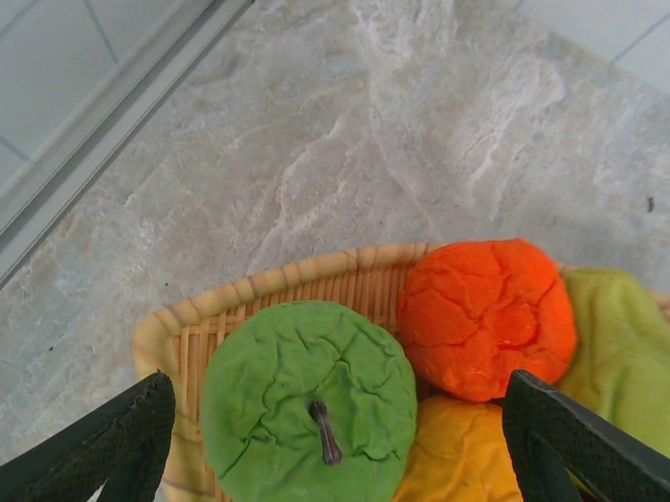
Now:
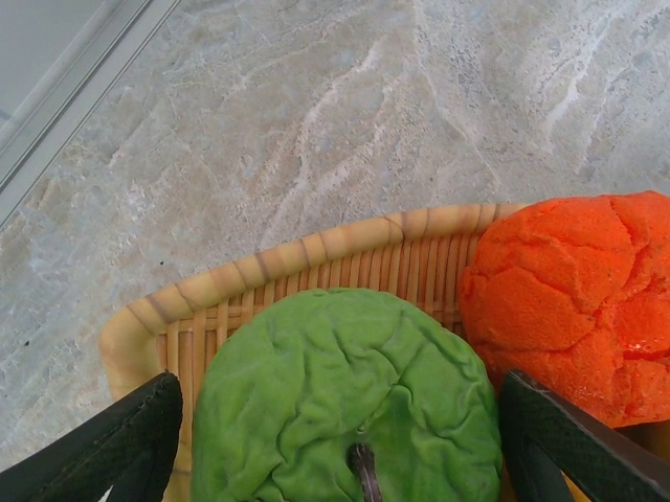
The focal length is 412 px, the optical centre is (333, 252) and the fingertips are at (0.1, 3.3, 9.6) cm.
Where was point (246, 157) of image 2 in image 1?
[237, 202]
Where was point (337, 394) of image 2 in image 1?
[300, 367]
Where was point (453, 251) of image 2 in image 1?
[395, 277]
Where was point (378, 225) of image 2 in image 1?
[339, 257]
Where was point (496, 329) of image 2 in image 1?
[418, 332]
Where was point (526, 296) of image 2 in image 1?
[435, 308]
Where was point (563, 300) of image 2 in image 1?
[458, 310]
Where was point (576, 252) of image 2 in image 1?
[466, 278]
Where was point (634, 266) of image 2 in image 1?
[503, 287]
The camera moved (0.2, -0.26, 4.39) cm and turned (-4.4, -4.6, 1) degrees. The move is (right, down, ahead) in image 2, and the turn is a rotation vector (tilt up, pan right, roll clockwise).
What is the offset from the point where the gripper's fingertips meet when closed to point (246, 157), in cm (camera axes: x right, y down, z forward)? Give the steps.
Match in image 1: (237, 202)
Lens distortion: small
With the camera's turn undone = (237, 202) rotated by (4.4, 4.6, -1) degrees = (269, 172)
Shift in x = 269 - 246 = 23 px
Pixels from centre = 269 - 333 = -64 px
Depth = (focal length · move right - pixels from centre · move ahead) / shift = (412 · 0.2 - (-64) · 4.39) / 23 = (82.4 - (-280.96)) / 23 = 363.36 / 23 = 15.8 cm
Right of the camera = (x - centre x) · depth / focal length = (246 - 333) · 15.8 / 412 = -3.3 cm
Down from the camera = (y - centre y) · depth / focal length = (157 - 252) · 15.8 / 412 = -3.6 cm
Offset = (right, down, depth) - fingertips = (-3.3, -3.6, 15.8) - (0.1, 3.3, 9.6) = (-3.4, -6.9, 6.2) cm
Would closing now pinch that exact spot? no
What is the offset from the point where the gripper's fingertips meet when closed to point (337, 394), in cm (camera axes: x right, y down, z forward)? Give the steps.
Match in image 1: (300, 367)
Lens distortion: small
With the camera's turn undone = (300, 367) rotated by (4.4, 4.6, -1) degrees = (335, 334)
Shift in y = 334 - 394 = -60 px
Pixels from centre = 334 - 252 = 82 px
Depth = (focal length · move down - pixels from centre · move ahead) / shift = (412 · (-0.26) - 82 · 4.39) / (-60) = (-107.12 - 359.98) / (-60) = -467.1 / (-60) = 7.8 cm
Right of the camera = (x - centre x) · depth / focal length = (337 - 333) · 7.8 / 412 = 0.1 cm
Down from the camera = (y - centre y) · depth / focal length = (394 - 252) · 7.8 / 412 = 2.7 cm
Offset = (right, down, depth) - fingertips = (0.1, 2.7, 7.8) - (0.1, 3.3, 9.6) = (0.0, -0.6, -1.8) cm
Would closing now pinch that exact spot? maybe
